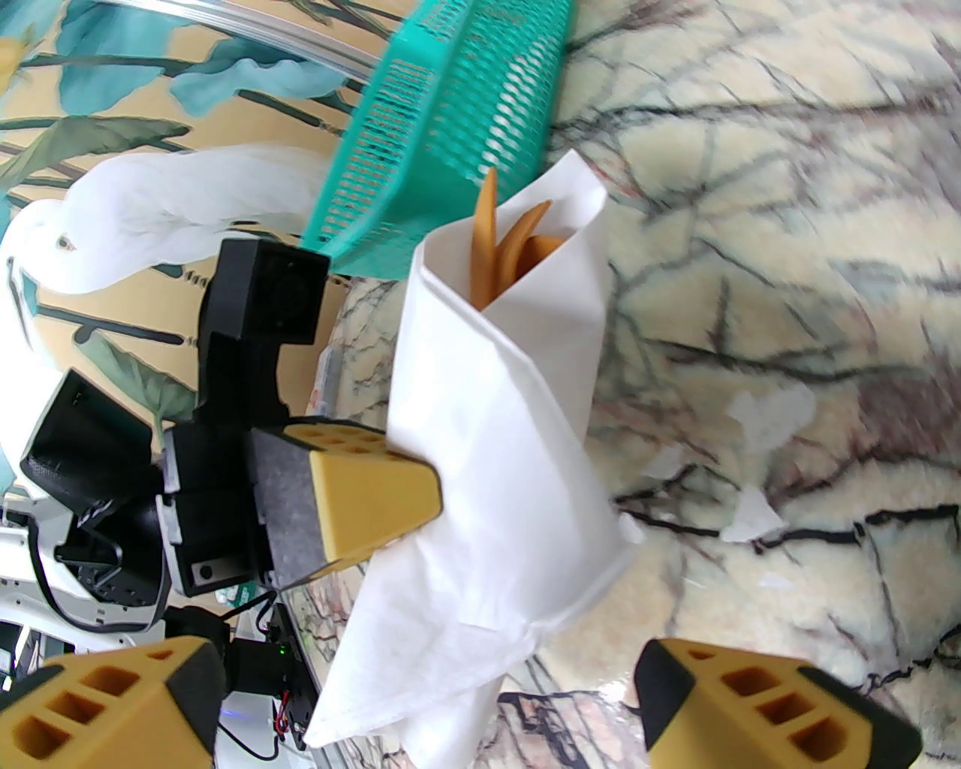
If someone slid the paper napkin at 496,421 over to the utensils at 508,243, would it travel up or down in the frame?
Up.
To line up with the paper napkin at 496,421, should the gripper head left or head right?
Right.
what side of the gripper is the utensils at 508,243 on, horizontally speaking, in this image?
Right.
